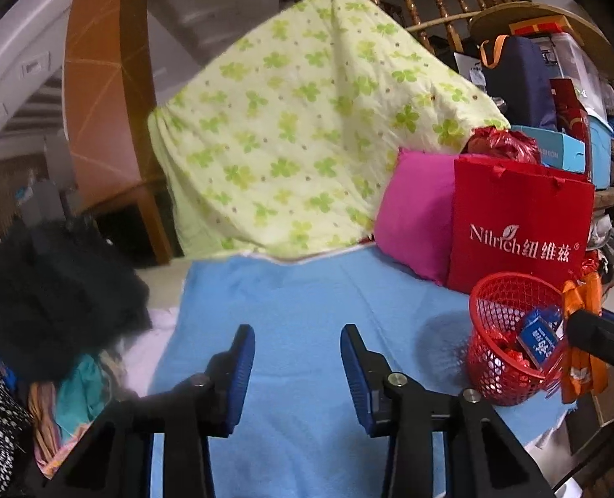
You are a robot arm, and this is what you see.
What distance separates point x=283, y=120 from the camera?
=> 106.8 cm
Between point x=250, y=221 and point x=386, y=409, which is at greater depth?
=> point x=250, y=221
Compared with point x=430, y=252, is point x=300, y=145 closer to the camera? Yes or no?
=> no
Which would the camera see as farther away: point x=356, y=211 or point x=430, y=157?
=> point x=356, y=211
